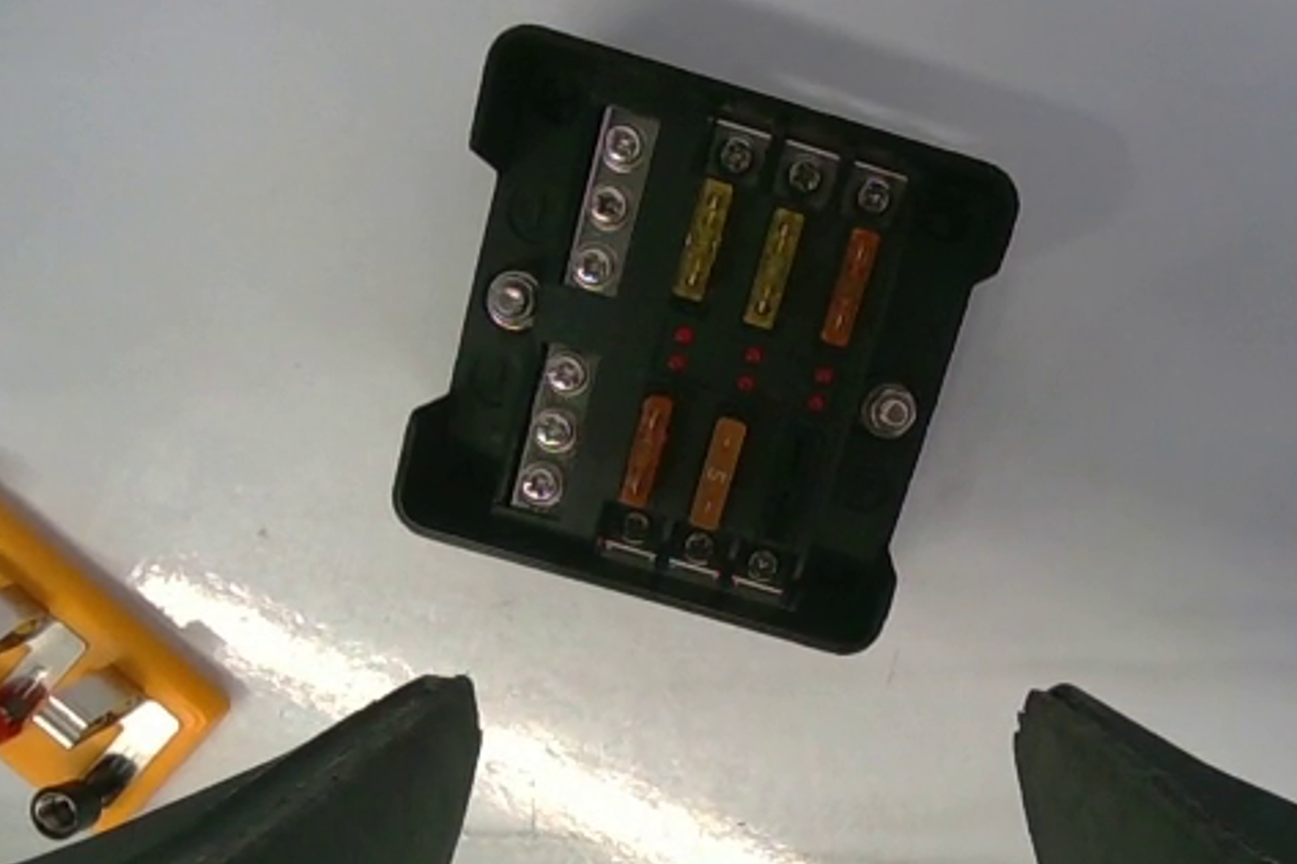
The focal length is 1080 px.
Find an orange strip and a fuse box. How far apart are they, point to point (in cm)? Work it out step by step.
Orange strip: at (23, 665), depth ≈ 21.8 cm
Fuse box: at (706, 336), depth ≈ 18.4 cm
Offset across the image ≈ 15.3 cm
Depth offset = 21.8 − 18.4 = 3.4 cm
Distance = √(offset across the image² + depth offset²) = √(15.3² + 3.4²) = 15.7 cm
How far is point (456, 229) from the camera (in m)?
0.207
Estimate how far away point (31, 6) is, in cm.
19.9
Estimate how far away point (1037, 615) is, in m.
0.223
